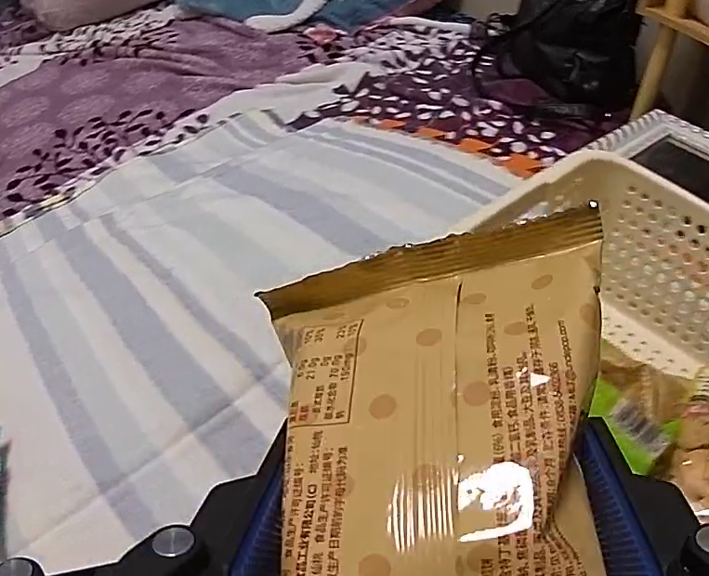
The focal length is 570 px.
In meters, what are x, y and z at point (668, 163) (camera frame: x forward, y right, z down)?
(0.557, 0.345, -0.142)

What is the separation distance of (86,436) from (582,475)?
0.990 feet

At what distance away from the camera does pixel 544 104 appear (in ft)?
2.63

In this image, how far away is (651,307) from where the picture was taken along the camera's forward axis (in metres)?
0.34

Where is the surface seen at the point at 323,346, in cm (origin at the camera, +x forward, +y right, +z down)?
(11.6, -0.6, 1.2)

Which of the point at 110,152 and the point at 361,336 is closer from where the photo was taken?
the point at 361,336

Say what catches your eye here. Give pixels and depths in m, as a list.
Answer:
- tan snack bag (447, 451): 0.092 m

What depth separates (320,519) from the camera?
0.09m

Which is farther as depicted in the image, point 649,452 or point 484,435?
point 649,452

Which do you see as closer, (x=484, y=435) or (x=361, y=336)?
(x=484, y=435)

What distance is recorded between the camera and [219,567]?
0.252ft

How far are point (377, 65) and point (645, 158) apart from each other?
0.48m

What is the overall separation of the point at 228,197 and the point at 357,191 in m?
0.12

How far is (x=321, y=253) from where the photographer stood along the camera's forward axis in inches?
16.55

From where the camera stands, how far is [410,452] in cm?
9.3

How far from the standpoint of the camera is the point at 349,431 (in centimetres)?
10.0

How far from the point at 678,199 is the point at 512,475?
27.4cm

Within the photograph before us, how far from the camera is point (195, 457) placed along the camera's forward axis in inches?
11.71
